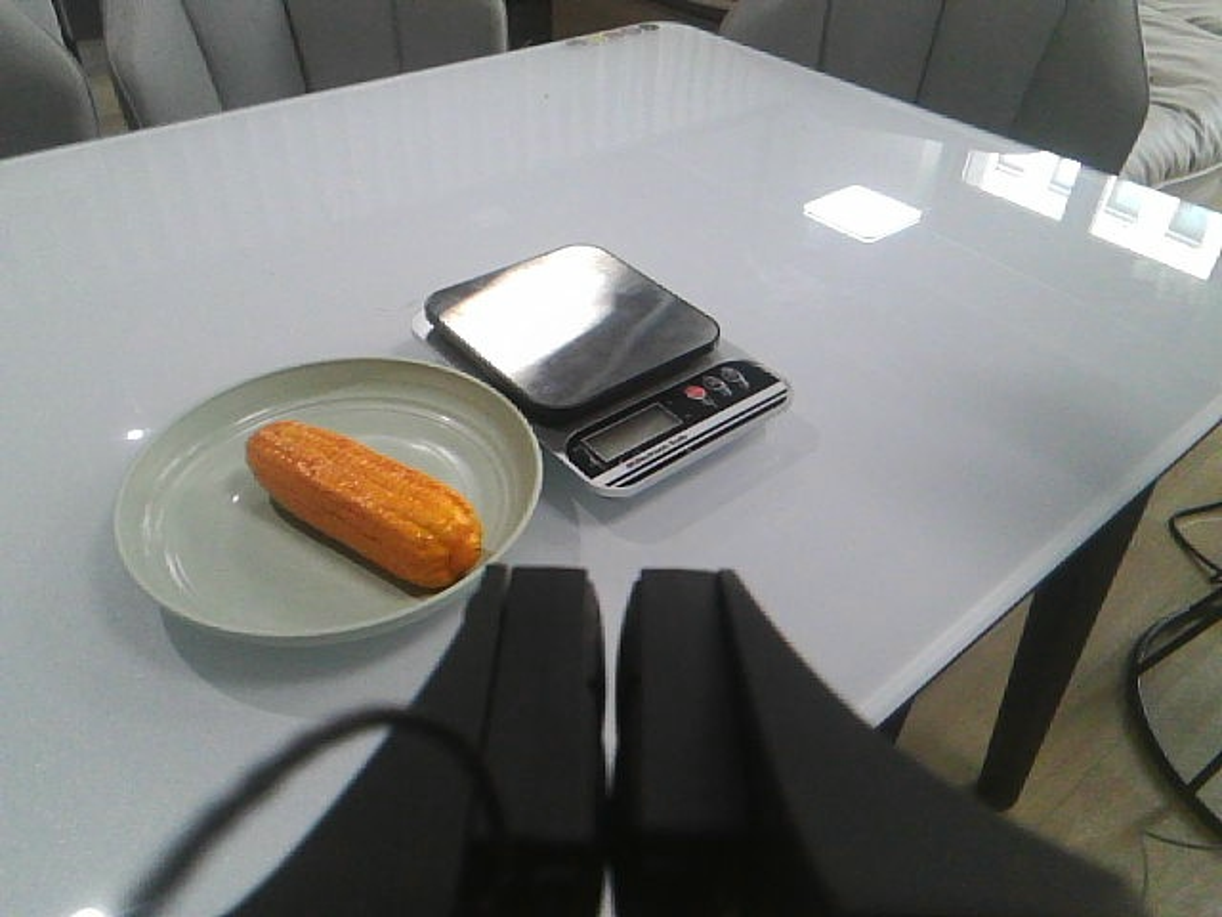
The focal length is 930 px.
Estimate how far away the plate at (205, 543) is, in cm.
41.5
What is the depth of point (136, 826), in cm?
34.7
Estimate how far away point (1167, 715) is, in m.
1.32
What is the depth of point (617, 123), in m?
0.91
